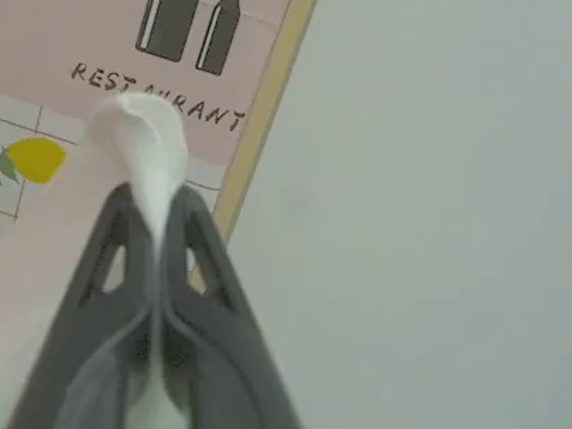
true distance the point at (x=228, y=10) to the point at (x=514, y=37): 36.5 cm.
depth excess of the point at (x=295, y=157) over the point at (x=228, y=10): 25.7 cm.
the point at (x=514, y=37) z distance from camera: 82.9 cm.
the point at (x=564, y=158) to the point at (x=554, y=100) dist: 7.4 cm.
